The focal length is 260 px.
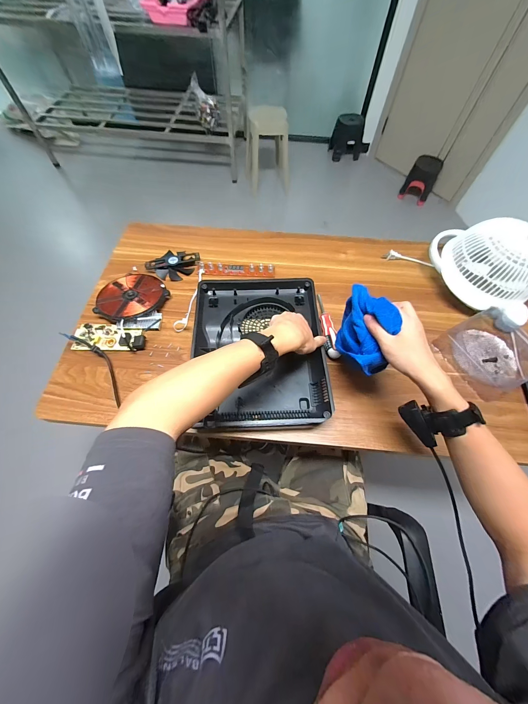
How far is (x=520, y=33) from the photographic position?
1615 mm

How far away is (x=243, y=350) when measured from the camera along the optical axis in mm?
355

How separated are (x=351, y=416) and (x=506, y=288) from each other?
0.48 meters

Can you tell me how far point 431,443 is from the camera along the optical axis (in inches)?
16.39

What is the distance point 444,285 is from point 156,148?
8.332 ft

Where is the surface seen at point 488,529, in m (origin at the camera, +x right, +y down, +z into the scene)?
(0.305, 0.242, 0.360)

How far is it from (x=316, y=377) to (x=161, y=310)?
1.336 feet

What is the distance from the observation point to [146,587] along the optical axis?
0.19 metres

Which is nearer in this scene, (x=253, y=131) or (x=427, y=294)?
(x=427, y=294)

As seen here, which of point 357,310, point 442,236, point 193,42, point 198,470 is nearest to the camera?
point 357,310

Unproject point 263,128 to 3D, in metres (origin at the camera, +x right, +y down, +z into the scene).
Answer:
(-0.004, -1.521, 1.794)

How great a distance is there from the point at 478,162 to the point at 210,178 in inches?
82.98

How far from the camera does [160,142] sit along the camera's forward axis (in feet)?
7.07

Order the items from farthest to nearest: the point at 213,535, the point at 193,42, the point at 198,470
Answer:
the point at 193,42 > the point at 198,470 > the point at 213,535

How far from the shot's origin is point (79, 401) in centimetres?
53.7

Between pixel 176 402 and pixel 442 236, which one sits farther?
pixel 442 236

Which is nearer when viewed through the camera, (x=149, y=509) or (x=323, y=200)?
(x=149, y=509)

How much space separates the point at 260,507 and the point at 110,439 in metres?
0.44

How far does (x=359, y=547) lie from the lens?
1.877ft

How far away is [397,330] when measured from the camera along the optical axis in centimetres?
40.5

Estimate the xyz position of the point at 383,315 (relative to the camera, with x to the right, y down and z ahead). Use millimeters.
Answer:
(182, -56, 403)

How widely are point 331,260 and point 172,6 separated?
1.85m

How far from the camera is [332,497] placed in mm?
611
